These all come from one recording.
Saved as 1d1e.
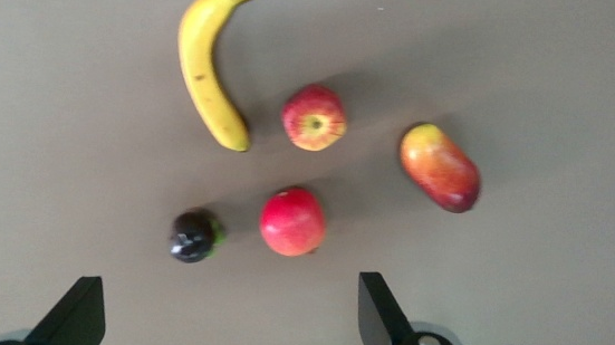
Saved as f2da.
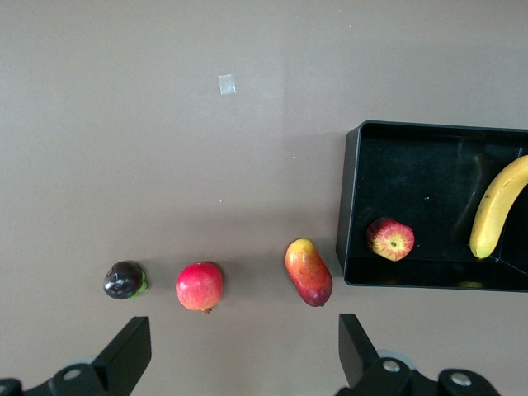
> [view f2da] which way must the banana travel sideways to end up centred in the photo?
left
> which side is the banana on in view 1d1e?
left
